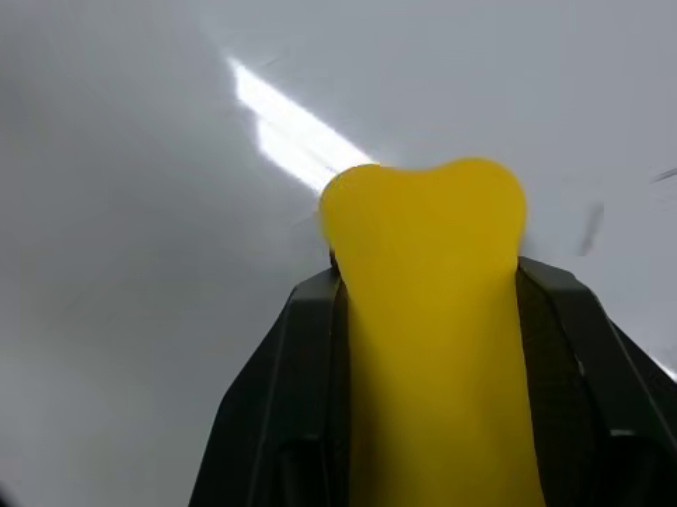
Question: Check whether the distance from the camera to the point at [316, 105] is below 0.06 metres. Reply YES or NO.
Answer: NO.

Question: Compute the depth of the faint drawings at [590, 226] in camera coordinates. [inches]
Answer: The faint drawings at [590, 226] sits about 4.1 inches away.

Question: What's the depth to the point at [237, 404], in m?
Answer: That's 0.068 metres.

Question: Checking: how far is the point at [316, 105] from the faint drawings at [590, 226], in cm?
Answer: roughly 6.1 centimetres

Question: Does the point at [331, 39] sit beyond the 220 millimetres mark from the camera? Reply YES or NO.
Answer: NO.

